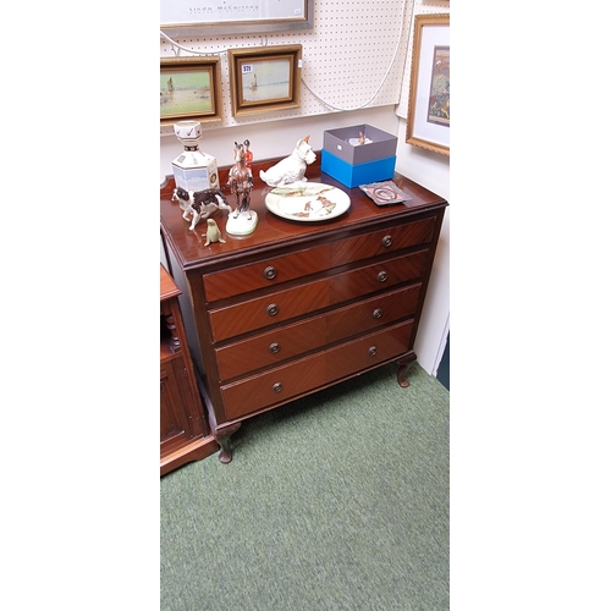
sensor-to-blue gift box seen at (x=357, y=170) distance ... 1.82 meters
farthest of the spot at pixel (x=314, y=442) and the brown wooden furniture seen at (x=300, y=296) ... The spot at pixel (x=314, y=442)
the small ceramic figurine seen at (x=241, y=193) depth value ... 1.61 meters
